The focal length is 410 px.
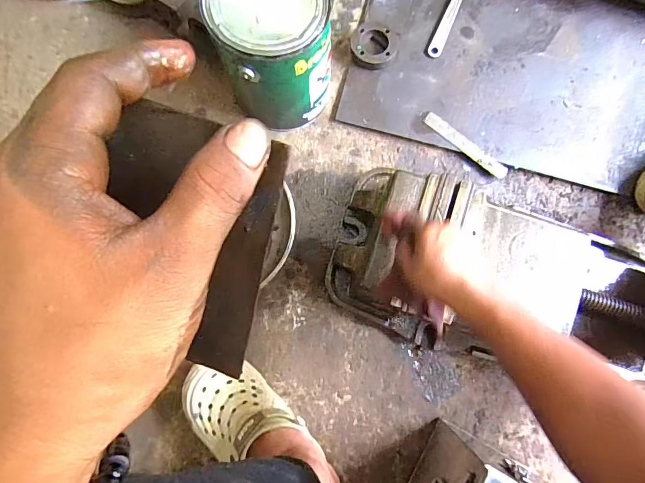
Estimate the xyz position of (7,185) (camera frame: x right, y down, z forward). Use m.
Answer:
(-0.083, -0.015, 0.116)

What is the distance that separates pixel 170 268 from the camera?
0.385 feet

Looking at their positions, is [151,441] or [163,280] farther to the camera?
[151,441]

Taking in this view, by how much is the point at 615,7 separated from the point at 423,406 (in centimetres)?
86.3

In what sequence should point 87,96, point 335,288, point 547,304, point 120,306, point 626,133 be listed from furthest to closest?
1. point 626,133
2. point 335,288
3. point 547,304
4. point 87,96
5. point 120,306

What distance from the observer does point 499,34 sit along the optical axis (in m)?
0.768

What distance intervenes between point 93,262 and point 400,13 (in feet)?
2.700

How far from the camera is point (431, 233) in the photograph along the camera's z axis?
428 mm

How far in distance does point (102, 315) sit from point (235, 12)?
0.533 metres

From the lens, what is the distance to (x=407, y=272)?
1.433 ft

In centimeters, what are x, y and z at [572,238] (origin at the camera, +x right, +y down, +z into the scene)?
(35.9, -0.5, 55.7)

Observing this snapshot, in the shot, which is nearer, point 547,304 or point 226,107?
point 547,304

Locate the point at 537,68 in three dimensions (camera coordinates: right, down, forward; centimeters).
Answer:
(41.3, -33.2, 75.4)

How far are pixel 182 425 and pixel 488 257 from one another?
0.530 m

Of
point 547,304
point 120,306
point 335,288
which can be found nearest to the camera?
point 120,306

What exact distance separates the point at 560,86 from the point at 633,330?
0.467 metres

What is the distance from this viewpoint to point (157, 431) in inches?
25.77

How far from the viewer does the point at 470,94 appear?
2.403ft

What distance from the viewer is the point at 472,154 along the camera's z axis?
70.5 cm

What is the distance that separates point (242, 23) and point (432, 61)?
37.5cm

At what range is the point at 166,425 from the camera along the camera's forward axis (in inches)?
25.73

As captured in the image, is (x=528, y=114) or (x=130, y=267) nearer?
(x=130, y=267)

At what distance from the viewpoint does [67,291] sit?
11.0 cm
